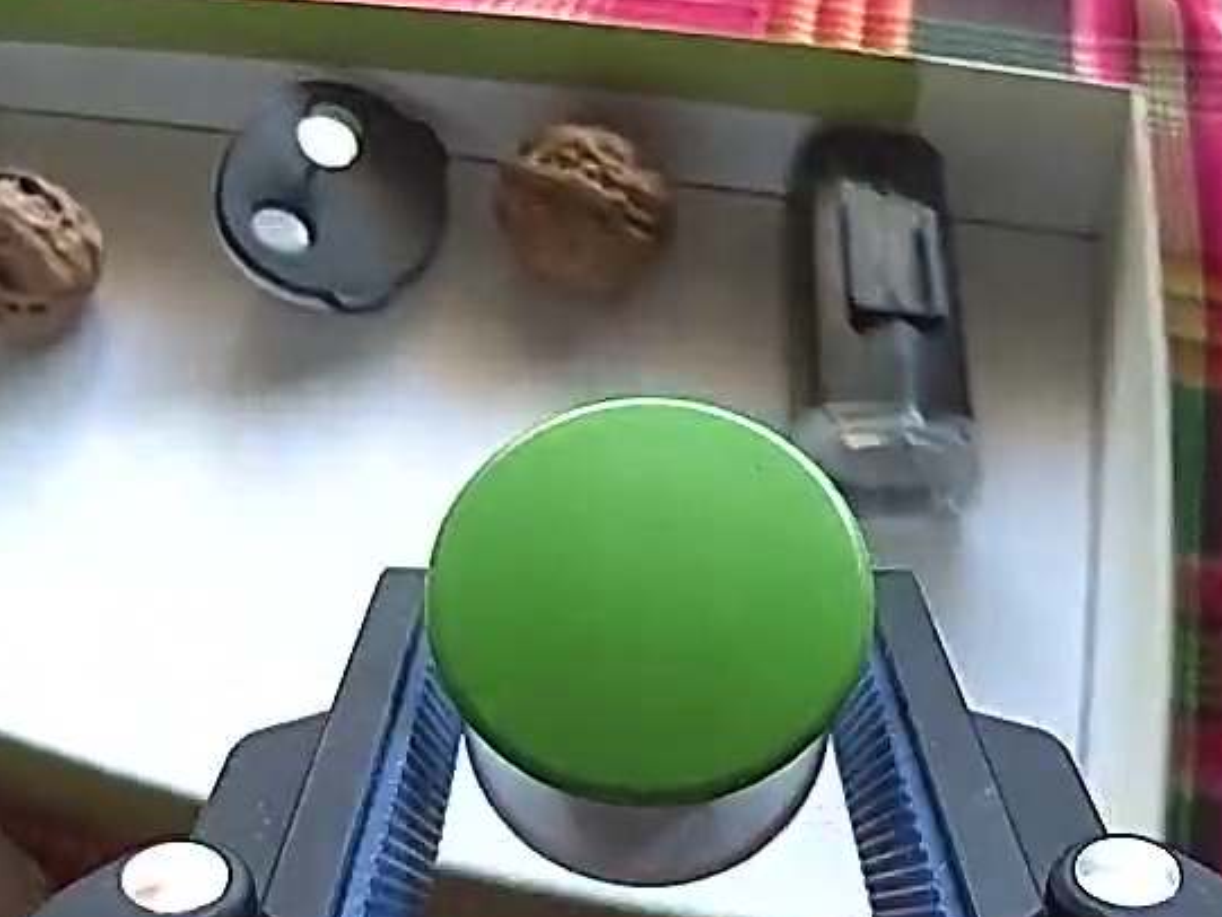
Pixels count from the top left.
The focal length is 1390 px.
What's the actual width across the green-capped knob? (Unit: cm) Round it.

about 3 cm

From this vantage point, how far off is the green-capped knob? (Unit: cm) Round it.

about 10 cm

